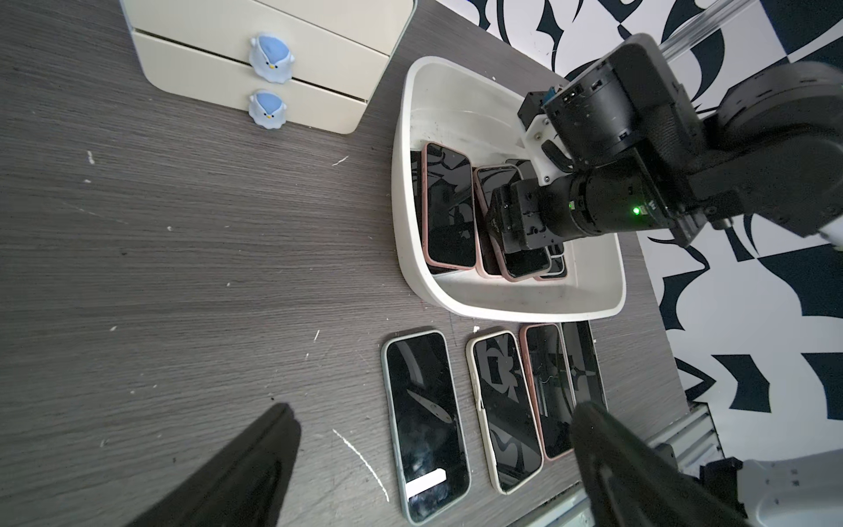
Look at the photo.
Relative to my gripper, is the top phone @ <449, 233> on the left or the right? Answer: right
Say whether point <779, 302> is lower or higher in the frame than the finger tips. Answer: higher
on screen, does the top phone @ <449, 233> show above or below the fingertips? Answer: above
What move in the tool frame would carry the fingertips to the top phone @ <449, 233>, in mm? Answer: 25 millimetres right, 48 millimetres down, 259 millimetres forward
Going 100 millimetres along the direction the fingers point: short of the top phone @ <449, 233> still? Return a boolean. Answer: true
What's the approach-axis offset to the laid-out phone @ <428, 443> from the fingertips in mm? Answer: approx. 114 millimetres
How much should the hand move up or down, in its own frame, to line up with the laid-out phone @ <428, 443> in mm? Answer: 193 millimetres down
